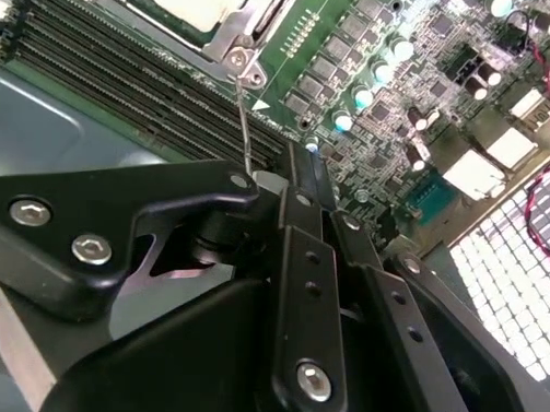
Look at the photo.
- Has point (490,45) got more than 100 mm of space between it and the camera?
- yes
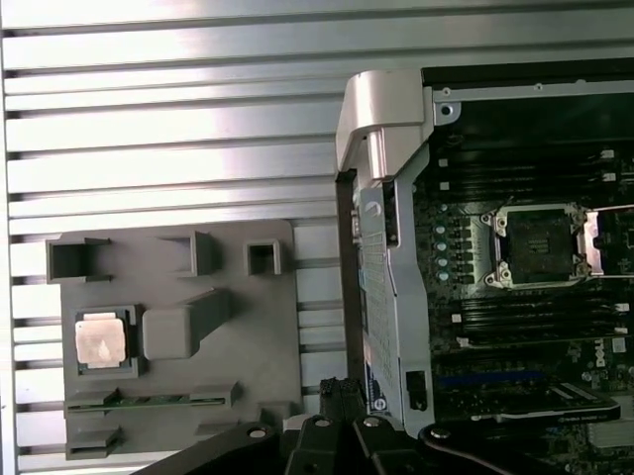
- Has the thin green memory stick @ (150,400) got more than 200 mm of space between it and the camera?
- yes
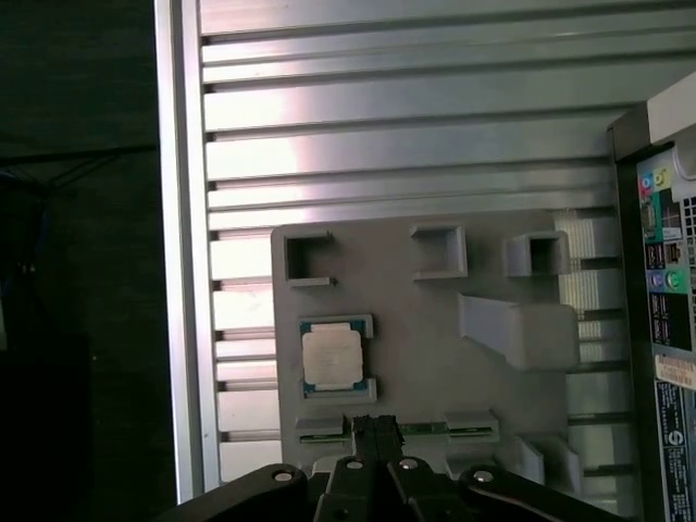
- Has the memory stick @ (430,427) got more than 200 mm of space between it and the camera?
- yes
